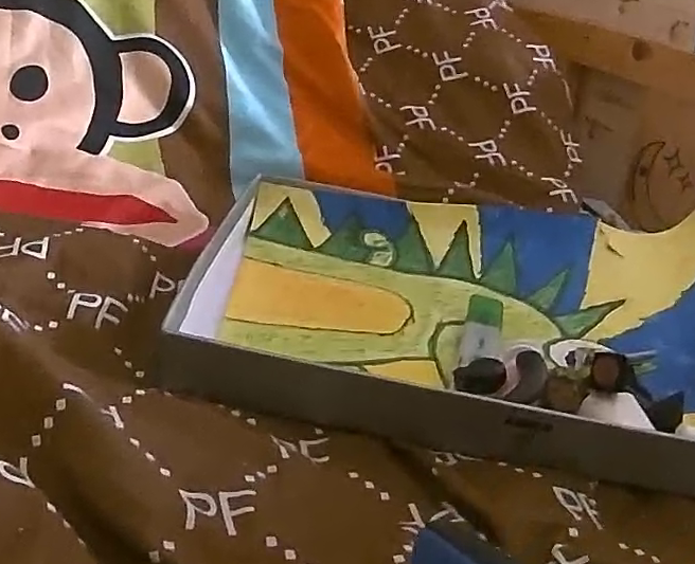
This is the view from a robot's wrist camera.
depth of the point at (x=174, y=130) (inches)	26
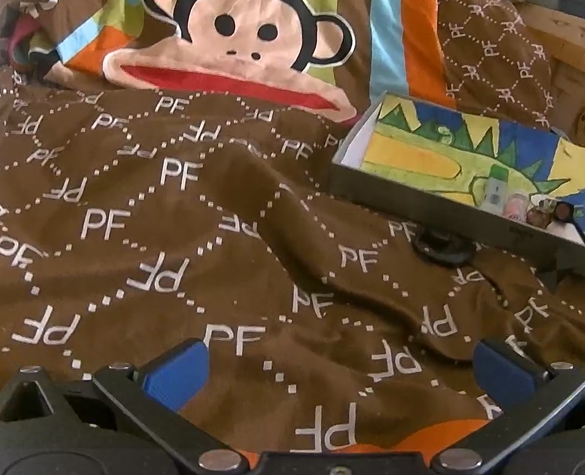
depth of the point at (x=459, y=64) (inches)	25
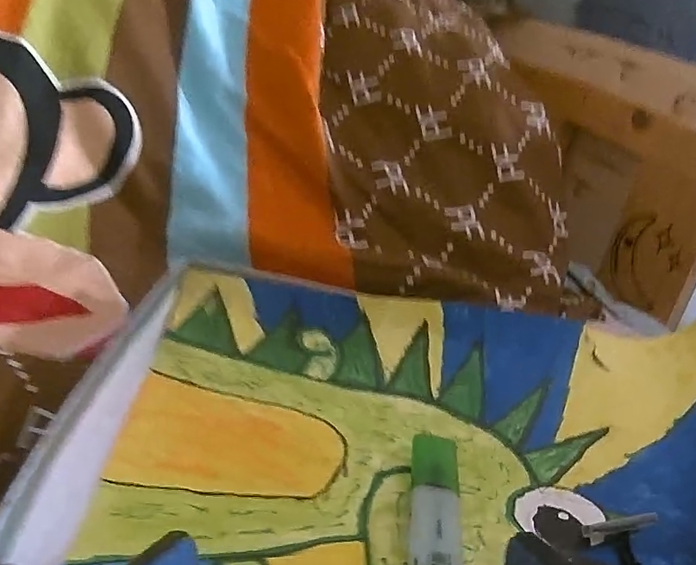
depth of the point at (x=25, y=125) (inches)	17
